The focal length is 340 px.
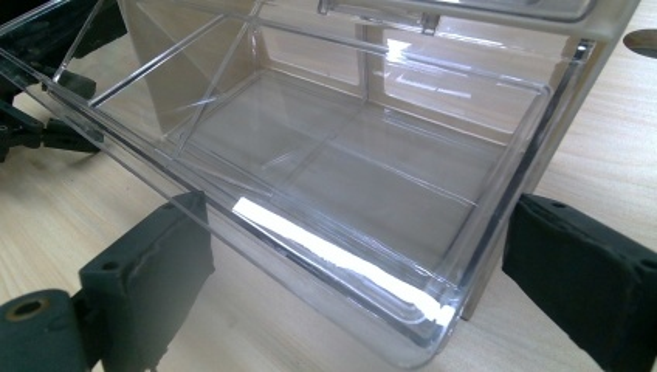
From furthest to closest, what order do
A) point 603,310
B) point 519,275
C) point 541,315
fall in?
point 541,315
point 519,275
point 603,310

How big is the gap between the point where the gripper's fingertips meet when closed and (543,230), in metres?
0.054

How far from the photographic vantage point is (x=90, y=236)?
0.771ft

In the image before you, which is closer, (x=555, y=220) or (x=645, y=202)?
(x=555, y=220)

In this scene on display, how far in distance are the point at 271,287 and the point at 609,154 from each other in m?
0.231

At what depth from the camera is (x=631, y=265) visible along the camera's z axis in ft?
0.200

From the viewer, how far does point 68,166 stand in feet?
0.943

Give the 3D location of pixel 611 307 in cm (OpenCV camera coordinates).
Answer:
(5.4, 2.3, 6.4)

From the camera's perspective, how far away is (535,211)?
0.265 feet

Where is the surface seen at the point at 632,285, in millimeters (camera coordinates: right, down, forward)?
(55, 18, 60)

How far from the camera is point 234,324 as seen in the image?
0.182 meters

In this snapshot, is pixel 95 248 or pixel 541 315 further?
pixel 95 248

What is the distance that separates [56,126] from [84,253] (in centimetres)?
11.3

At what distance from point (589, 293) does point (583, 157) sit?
194 mm

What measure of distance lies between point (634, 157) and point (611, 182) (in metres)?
0.029

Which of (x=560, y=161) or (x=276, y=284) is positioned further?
(x=560, y=161)

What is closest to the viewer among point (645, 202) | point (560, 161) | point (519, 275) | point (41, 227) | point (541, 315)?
point (519, 275)

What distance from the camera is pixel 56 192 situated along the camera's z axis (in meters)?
0.268

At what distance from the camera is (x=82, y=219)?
247 millimetres

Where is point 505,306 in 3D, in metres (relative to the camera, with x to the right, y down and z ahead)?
(0.090, 0.061, 0.169)

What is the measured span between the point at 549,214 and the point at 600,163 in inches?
7.28

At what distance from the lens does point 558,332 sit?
15.9cm

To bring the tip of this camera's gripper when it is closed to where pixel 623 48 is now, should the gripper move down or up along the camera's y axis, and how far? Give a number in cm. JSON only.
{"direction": "up", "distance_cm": 12.3}

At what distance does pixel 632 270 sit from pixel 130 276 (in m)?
0.092

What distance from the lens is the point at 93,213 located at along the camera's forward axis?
24.9 cm

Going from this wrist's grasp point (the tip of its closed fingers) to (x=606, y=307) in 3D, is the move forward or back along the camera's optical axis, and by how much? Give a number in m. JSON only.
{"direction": "back", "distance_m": 0.048}

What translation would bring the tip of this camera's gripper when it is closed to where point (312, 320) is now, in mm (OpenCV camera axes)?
(-17, 64, 65)
